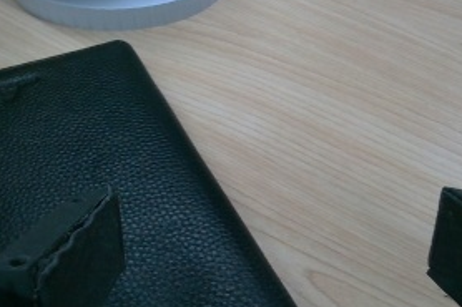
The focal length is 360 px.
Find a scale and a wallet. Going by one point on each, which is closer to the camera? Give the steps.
Scale: pixel (100, 4), depth ~ 23.5 cm
Wallet: pixel (68, 130), depth ~ 16.3 cm
Depths: 16.3 < 23.5
Answer: wallet
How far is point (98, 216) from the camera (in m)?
0.080
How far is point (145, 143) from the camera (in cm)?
16.1
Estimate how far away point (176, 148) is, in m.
0.161
